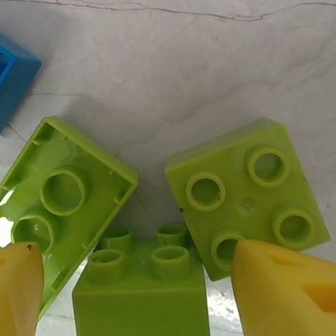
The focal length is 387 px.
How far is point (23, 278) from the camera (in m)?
0.079
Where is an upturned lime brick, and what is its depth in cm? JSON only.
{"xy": [52, 208], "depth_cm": 10.8}
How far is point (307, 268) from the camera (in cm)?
7.4
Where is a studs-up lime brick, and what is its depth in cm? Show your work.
Location: (249, 196)
Edges: (187, 225), (305, 175)
Apparent size = √((305 − 187)² + (225 − 175)²) = 128 px
Real size ≈ 3.2 cm
Depth = focal length × real size ÷ apparent size = 387 × 3.2 ÷ 128 = 9.7 cm
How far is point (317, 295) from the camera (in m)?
0.070
